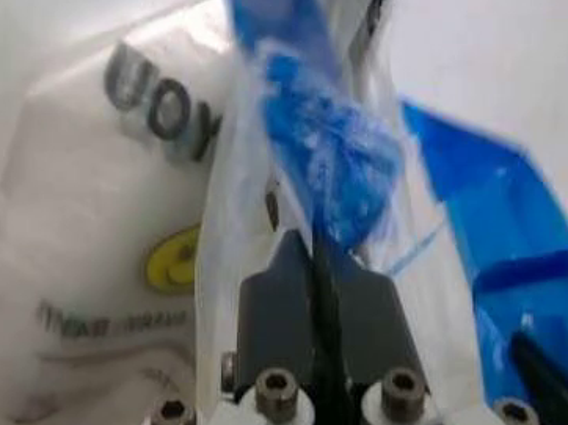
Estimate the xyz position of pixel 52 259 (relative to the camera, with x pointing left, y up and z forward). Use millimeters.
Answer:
(159, -24, 343)

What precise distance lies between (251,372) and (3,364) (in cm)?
33.1

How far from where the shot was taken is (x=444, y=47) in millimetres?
417

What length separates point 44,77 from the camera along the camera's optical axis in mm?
327

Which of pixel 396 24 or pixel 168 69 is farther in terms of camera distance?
pixel 396 24

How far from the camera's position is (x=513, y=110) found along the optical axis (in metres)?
0.467

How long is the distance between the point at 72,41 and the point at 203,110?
3.57 inches

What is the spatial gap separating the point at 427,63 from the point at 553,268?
0.689 feet

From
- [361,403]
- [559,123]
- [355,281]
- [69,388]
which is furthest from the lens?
[559,123]

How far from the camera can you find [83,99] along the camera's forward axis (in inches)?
12.82

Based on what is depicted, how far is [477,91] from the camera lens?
446 millimetres

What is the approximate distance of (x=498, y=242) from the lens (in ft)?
0.830

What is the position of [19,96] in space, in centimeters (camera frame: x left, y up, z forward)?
(17.5, 5.8, 33.5)

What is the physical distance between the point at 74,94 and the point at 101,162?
1.40 inches

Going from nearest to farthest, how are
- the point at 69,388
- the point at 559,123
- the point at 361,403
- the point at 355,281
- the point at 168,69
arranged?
the point at 361,403 < the point at 355,281 < the point at 168,69 < the point at 69,388 < the point at 559,123

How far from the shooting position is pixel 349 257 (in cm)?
12.4

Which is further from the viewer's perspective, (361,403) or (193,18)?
(193,18)

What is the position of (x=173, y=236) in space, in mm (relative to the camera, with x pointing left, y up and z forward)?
(80, -13, 370)

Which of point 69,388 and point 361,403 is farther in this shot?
point 69,388

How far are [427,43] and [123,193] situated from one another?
24.8 cm

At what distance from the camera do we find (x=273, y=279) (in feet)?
0.393

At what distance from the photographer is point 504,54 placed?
1.432 feet

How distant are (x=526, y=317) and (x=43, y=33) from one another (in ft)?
1.005
